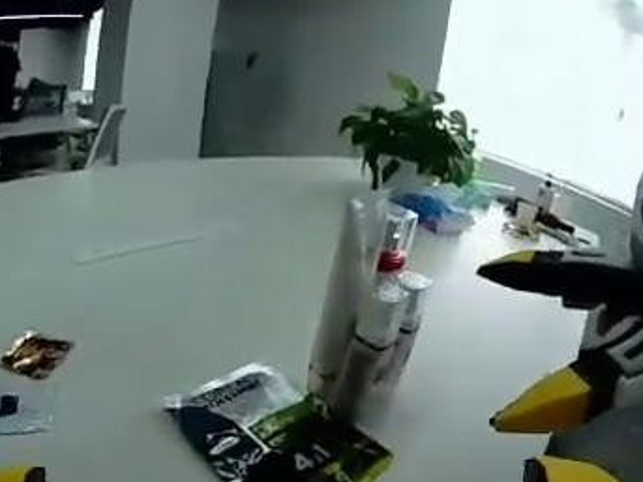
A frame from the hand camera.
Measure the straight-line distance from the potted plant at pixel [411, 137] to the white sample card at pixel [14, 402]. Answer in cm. Approx. 103.4 centimetres
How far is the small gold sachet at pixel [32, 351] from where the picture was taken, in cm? Approx. 30.1 centimetres
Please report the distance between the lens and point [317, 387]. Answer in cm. Approx. 32.6 centimetres
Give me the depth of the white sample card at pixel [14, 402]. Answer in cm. Approx. 23.8 centimetres
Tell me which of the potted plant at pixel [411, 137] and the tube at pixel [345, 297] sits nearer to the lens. The tube
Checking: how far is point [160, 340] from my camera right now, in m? Approx. 0.369 metres
